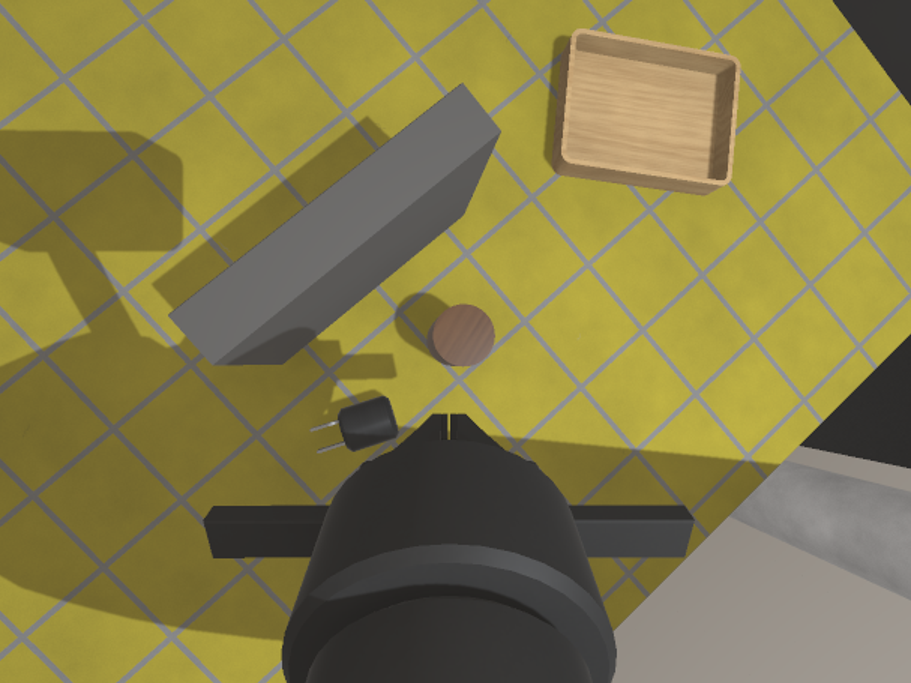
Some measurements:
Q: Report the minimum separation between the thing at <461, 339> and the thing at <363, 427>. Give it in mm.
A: 36
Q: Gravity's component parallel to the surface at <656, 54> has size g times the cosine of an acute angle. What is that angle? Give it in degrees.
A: 2
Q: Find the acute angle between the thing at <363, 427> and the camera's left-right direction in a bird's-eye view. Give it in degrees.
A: 17
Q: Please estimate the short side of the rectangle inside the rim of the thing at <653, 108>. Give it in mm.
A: 75
